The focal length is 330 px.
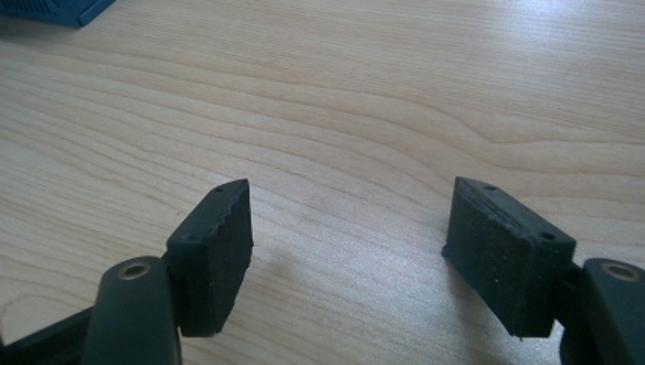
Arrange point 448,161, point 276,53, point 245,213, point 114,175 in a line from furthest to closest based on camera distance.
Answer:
point 276,53
point 114,175
point 448,161
point 245,213

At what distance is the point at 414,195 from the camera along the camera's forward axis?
0.118 m

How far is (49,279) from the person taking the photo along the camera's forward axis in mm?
124

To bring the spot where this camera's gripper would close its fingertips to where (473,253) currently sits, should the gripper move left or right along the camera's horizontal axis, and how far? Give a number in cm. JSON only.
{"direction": "right", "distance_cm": 2.8}

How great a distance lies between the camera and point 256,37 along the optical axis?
0.186 metres

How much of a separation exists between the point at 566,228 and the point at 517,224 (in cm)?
5.2

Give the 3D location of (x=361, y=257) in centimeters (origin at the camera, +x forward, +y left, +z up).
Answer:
(10.9, -1.3, -2.5)

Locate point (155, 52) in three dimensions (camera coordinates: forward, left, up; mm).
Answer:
(195, 98, 78)

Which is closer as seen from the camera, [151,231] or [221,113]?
[151,231]

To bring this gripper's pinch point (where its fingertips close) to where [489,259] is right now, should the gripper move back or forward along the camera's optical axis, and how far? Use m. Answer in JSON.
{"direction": "back", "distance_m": 0.038}

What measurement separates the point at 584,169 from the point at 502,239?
2.74 inches

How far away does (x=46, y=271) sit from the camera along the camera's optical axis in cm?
12.6

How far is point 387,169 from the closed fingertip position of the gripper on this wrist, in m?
0.025

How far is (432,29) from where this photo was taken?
164mm

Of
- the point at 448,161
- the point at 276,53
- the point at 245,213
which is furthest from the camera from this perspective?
the point at 276,53

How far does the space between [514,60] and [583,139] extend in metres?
0.047

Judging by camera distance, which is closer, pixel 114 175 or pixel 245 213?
pixel 245 213

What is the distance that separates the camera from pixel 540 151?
0.119 meters

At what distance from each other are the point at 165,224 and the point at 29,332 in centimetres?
5.5

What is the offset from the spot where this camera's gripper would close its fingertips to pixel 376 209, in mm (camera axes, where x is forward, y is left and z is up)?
(5, -11, -1)

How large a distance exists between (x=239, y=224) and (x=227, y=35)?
0.483 feet

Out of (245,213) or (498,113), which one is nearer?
(245,213)

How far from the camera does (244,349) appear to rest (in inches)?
3.92

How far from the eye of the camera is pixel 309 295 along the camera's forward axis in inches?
4.13

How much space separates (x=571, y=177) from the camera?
4.40 inches

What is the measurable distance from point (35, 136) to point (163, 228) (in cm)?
10.8

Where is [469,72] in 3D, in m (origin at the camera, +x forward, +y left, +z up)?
(0.145, -0.065, 0.049)
